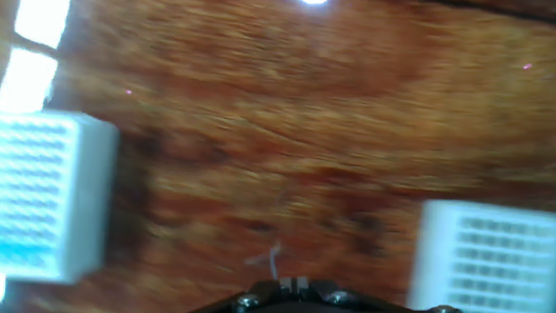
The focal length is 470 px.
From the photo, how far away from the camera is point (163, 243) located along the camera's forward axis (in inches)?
15.51

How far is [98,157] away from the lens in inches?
14.51

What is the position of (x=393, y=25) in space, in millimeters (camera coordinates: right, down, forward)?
(95, -108, 388)

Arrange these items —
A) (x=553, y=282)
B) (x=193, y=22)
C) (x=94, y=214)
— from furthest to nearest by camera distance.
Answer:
(x=193, y=22)
(x=94, y=214)
(x=553, y=282)

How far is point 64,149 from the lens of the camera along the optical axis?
34.0 centimetres

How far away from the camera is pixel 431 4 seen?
1.269 ft

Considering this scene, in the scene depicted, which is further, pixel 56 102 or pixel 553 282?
pixel 56 102

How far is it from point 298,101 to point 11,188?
8.58 inches

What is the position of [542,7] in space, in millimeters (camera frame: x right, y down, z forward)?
(218, -122, 382)

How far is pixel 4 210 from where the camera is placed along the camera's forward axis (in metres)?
0.341

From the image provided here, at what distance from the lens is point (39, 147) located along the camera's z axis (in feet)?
1.120

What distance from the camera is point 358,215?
0.387m

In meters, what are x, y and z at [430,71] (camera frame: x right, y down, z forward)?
(0.125, -0.070, 0.386)

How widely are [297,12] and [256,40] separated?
4.1 cm

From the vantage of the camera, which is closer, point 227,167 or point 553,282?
point 553,282

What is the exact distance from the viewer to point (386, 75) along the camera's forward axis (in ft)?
1.272

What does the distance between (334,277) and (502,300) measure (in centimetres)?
12.6

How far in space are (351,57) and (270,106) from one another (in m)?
0.078

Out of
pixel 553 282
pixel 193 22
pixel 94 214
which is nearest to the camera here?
pixel 553 282

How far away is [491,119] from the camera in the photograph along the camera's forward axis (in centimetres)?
38.3

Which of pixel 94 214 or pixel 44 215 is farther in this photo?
pixel 94 214

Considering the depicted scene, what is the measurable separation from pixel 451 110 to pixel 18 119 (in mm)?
325

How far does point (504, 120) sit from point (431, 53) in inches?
3.22
